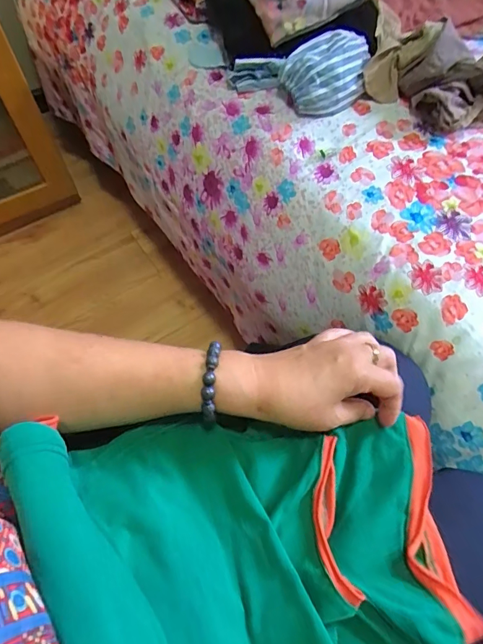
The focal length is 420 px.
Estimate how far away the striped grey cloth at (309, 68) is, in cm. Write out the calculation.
Opposite edges: (231, 87), (368, 47)
Real size: about 19.2 cm
Apparent size = sqrt((368 - 231)^2 + (87 - 47)^2) = 143 px
Depth = focal length * real size / apparent size = 420 * 19.2 / 143 = 56.4 cm
